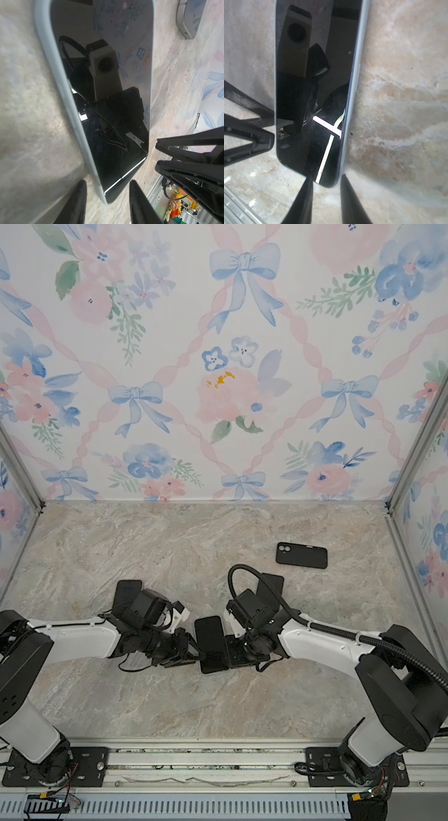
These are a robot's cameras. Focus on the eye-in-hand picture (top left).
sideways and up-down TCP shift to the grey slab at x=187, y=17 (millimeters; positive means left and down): [-92, -116]
